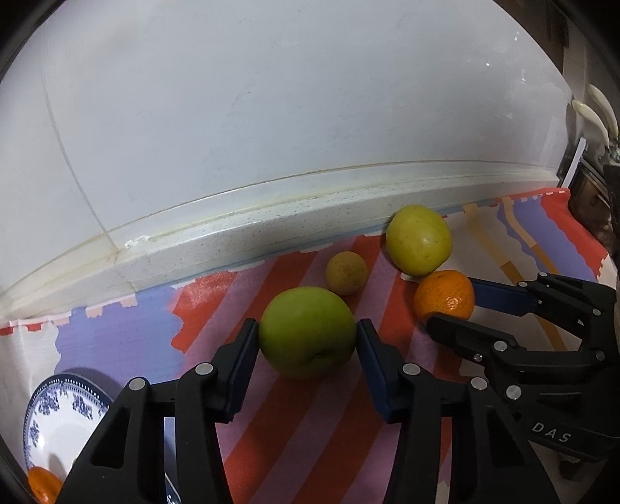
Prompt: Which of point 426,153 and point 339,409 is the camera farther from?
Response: Point 426,153 is the farther one.

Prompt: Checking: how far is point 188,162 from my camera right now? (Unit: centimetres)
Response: I'd estimate 11.8 centimetres.

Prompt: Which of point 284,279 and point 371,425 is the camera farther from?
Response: Point 284,279 is deeper.

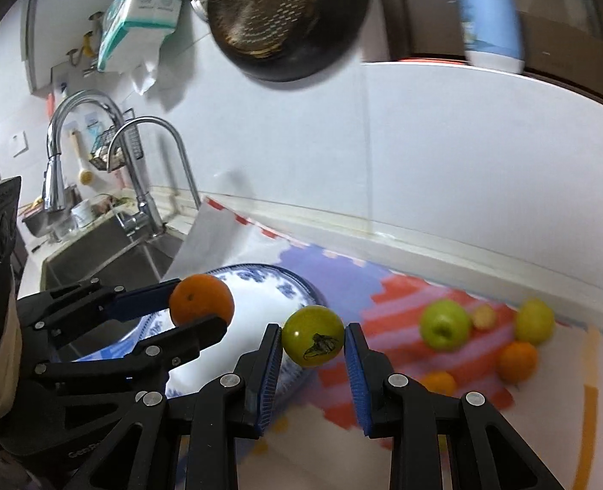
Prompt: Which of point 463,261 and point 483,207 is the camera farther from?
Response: Point 463,261 is the farther one.

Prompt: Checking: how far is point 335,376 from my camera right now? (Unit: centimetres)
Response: I'd estimate 21.1 centimetres.

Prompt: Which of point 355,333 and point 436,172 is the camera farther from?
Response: Point 436,172 is deeper.

